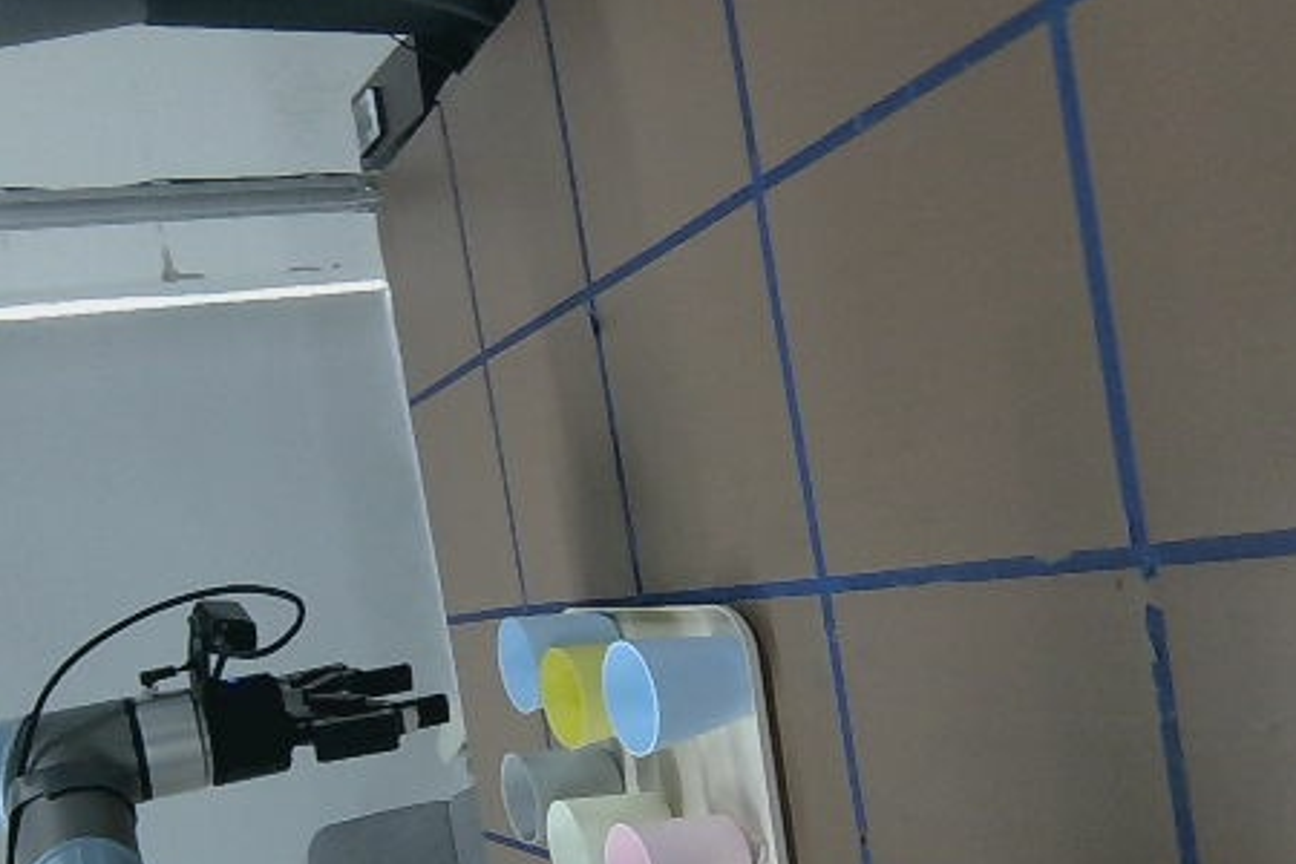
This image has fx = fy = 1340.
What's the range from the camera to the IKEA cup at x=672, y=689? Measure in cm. Maybe 85.0 cm.
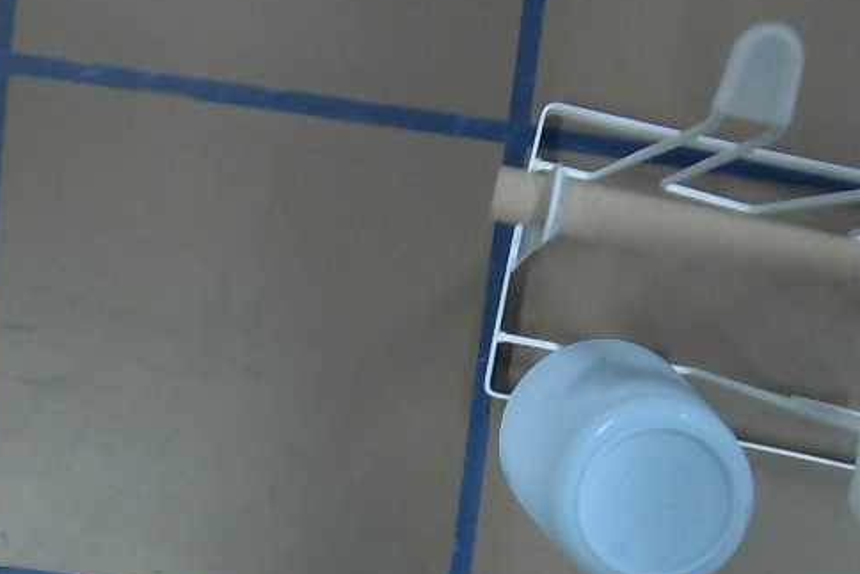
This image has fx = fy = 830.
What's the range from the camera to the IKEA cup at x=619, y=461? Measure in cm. Maybe 22.4 cm.
